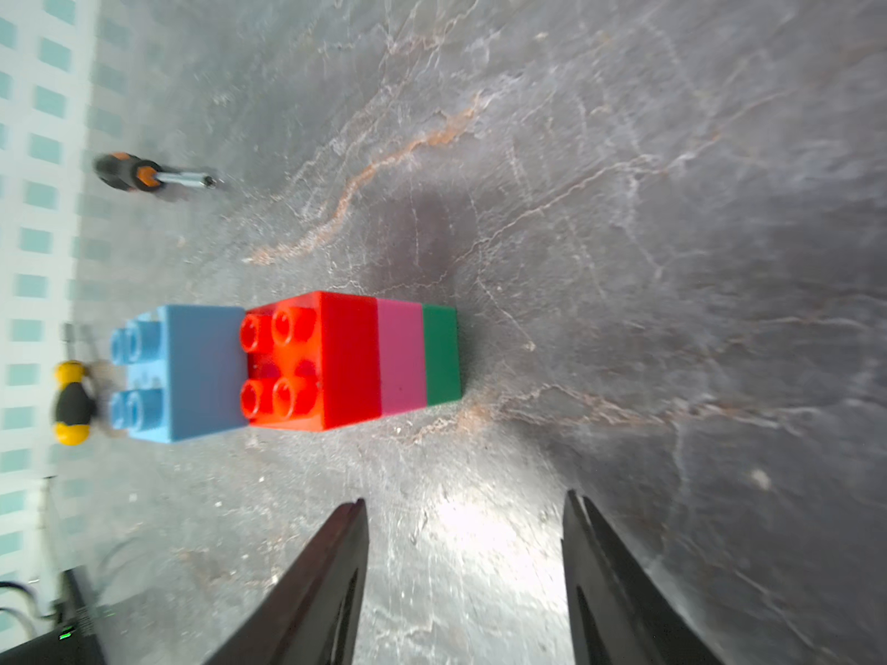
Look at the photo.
Tell me how much farther the gripper must advance to line up with the small blue brick at (188, 374). Measure in cm. Leave out the unit.
=> 1.6
Is the pointing axis of your fingers within 4 cm of the small blue brick at (188, 374)? True or false?
=> false
